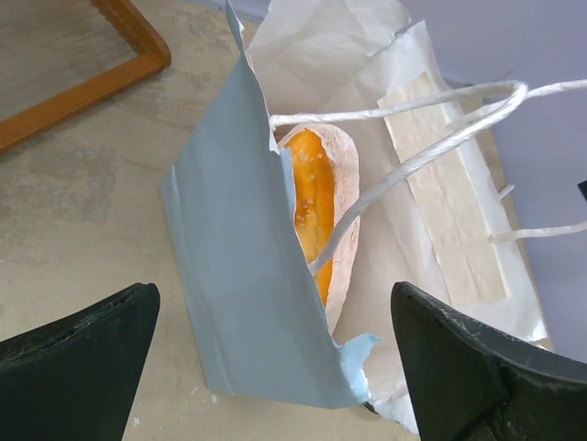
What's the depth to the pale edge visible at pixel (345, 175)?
24.9 centimeters
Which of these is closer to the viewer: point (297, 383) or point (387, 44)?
Point (297, 383)
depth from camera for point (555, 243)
73.4 centimeters
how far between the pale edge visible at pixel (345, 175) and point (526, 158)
69.4 centimeters
